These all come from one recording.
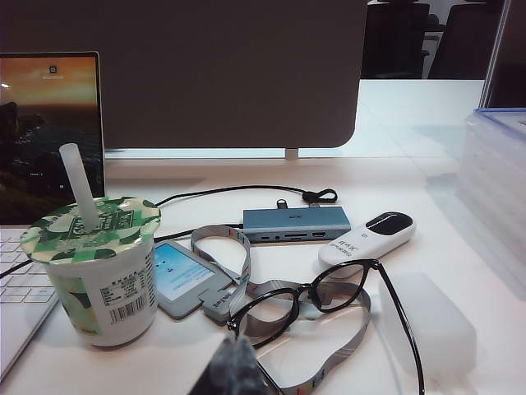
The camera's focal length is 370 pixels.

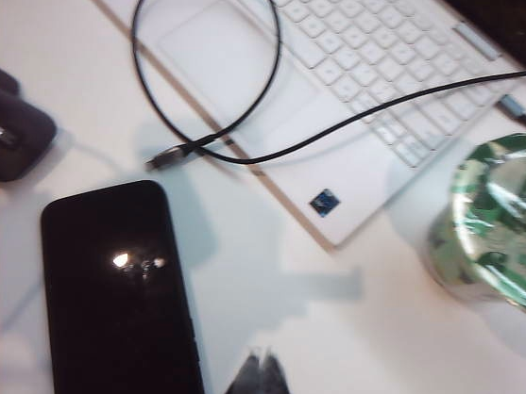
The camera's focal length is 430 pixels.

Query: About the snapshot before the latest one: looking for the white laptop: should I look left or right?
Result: left
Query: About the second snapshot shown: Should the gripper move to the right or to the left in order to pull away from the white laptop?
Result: left
